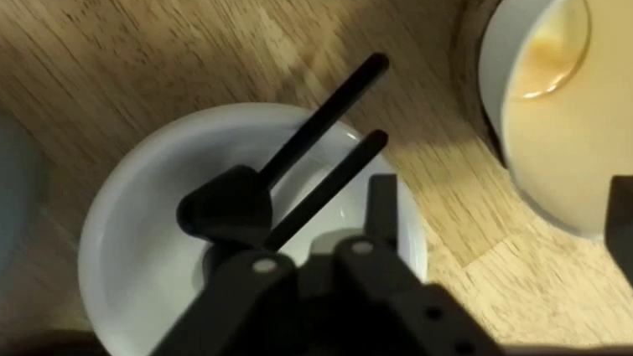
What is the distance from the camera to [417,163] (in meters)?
0.287

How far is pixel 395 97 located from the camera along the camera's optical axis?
276 mm

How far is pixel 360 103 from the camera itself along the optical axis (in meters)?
0.276

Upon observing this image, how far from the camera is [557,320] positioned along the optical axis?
320 millimetres

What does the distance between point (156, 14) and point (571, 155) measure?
0.581 feet

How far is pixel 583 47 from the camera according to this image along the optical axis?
0.857ft

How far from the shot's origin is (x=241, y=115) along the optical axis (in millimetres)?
239

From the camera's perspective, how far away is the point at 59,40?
0.262 metres

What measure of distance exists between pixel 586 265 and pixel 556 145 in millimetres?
105

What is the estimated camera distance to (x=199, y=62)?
267mm

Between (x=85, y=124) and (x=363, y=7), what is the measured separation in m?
0.128

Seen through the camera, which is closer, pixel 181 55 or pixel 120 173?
pixel 120 173

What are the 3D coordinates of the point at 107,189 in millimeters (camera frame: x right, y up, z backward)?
(-78, -4, -245)

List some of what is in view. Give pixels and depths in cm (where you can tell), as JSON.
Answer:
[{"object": "white bowl", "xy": [132, 245], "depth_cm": 26.2}, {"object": "sleeve", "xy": [471, 30]}]

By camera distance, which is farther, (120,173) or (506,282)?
(506,282)

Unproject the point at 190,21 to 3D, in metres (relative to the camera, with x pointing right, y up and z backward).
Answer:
(-0.052, 0.066, -0.261)

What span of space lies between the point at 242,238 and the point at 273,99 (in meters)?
0.062
